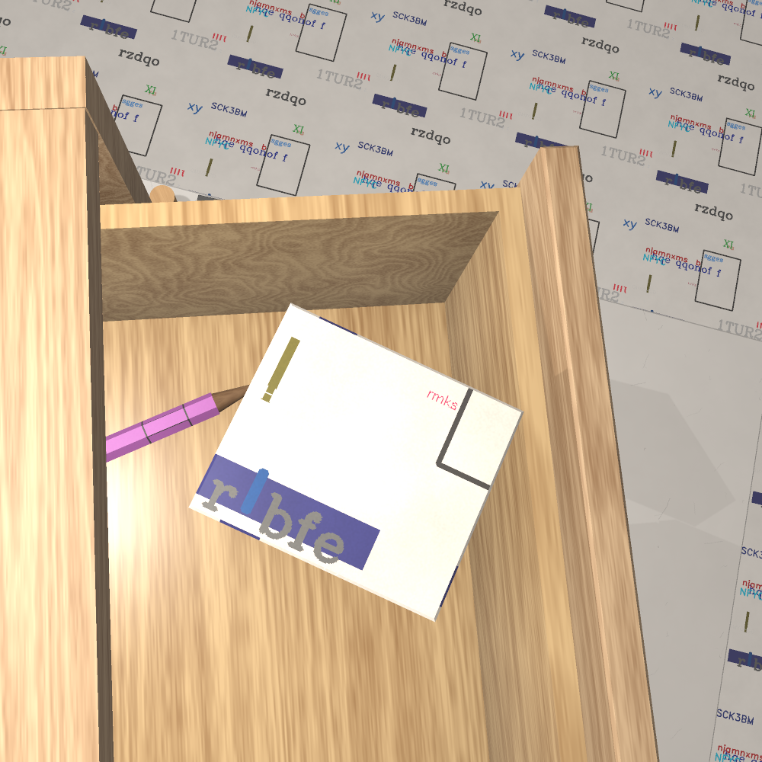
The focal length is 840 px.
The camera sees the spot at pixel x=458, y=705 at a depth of 14.0 inches.
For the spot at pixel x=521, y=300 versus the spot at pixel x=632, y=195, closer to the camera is the spot at pixel x=521, y=300.
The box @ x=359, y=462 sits 9.6 inches from the camera.
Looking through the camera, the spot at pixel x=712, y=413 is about 35.6 inches away.
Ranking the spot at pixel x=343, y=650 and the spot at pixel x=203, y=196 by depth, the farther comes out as the spot at pixel x=203, y=196.
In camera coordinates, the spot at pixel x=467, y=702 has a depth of 14.0 inches.
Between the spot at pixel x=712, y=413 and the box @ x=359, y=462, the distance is 29.7 inches.
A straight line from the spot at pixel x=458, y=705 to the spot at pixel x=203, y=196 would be 24.9 inches long.
